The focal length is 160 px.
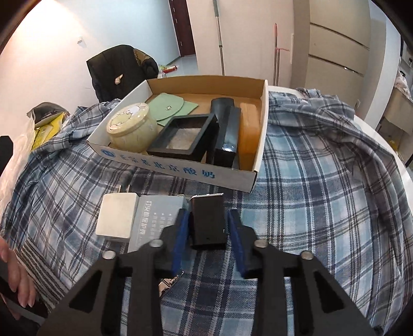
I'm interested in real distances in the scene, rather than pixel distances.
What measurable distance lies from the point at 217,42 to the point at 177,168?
5.056 feet

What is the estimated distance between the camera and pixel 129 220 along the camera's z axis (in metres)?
0.131

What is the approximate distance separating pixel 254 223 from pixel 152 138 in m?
0.168

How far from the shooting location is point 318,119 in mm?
168

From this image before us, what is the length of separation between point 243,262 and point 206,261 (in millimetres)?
68

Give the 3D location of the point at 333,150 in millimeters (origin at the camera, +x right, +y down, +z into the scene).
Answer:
(182, -32, 171)

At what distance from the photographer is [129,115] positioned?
18.5cm

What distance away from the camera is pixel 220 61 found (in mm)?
1271

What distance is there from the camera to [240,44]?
107.2cm

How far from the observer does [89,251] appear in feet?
0.431

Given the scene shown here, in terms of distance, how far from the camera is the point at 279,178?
0.162 metres

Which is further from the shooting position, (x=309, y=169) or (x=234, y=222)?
(x=309, y=169)

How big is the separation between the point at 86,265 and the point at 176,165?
0.528 feet

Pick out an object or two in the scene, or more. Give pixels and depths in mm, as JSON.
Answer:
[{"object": "small black box", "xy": [208, 222], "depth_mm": 103}, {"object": "plaid cloth", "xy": [309, 207], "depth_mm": 137}, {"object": "grey card", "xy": [155, 220], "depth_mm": 130}]

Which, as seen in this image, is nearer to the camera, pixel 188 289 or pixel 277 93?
pixel 188 289

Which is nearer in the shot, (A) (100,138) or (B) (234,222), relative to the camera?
(B) (234,222)

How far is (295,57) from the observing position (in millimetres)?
940

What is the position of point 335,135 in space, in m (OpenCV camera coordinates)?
(0.191, -0.054, 0.171)
